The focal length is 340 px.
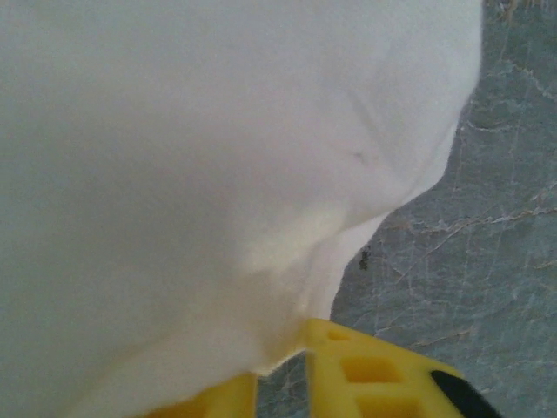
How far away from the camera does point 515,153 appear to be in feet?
0.364

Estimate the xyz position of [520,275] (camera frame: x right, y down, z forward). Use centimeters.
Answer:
(9.6, 2.8, 13.5)

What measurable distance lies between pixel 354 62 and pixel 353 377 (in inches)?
2.79

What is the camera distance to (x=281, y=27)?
7.1 centimetres

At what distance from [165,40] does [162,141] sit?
19 mm

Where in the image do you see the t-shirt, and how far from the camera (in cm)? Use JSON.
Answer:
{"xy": [217, 174], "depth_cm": 7.2}

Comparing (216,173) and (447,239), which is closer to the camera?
(216,173)

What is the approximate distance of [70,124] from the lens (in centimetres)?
6.1

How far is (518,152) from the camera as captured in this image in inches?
4.38

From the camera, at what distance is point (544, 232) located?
5.14 inches

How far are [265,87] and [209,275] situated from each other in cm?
4.2

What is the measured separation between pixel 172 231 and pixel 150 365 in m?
0.026

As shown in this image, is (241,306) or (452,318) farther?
(452,318)

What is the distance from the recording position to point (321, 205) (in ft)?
0.277

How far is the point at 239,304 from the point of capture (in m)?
0.078

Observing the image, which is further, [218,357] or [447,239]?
[447,239]

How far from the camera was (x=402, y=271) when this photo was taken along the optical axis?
11.0cm

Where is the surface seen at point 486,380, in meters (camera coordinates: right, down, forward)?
(0.092, 0.078, 0.152)
